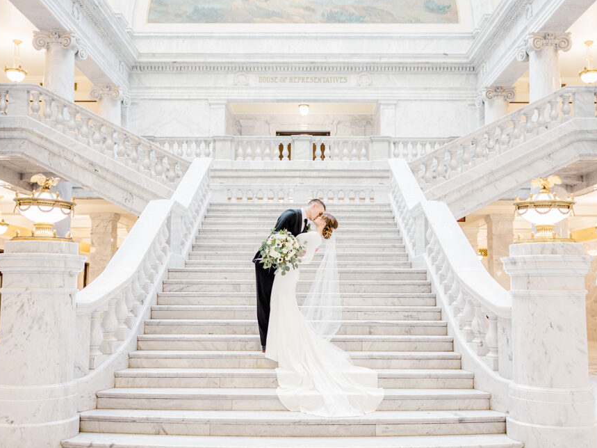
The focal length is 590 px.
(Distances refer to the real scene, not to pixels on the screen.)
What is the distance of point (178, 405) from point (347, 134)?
718 inches

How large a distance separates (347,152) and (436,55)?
6.27 meters

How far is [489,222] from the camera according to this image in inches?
716

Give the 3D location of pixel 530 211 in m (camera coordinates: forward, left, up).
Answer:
(5.57, -2.18, 0.12)

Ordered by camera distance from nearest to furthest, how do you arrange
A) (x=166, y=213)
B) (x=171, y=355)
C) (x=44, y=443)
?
(x=44, y=443), (x=171, y=355), (x=166, y=213)

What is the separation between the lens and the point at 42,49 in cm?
1636

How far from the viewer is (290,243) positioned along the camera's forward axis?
621 cm

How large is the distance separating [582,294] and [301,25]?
17.6 meters

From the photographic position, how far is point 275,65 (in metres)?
20.3

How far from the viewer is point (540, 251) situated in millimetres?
4999

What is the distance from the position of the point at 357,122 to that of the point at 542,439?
62.4 ft

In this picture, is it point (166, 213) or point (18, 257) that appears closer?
point (18, 257)

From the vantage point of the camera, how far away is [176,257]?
880 centimetres

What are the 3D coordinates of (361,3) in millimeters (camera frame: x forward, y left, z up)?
(20822, -2223, 7754)

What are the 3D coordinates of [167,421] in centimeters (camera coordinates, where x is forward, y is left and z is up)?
(524, 115, -173)

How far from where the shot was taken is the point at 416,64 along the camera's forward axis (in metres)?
20.1

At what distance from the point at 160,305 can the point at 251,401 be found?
2549 millimetres

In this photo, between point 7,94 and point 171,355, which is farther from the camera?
point 7,94

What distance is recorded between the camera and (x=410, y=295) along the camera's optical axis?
7716mm

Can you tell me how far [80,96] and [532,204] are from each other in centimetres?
2066

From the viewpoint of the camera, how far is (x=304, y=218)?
6.73 meters

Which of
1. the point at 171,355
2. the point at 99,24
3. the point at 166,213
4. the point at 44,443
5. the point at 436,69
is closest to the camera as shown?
the point at 44,443

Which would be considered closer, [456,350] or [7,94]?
[456,350]
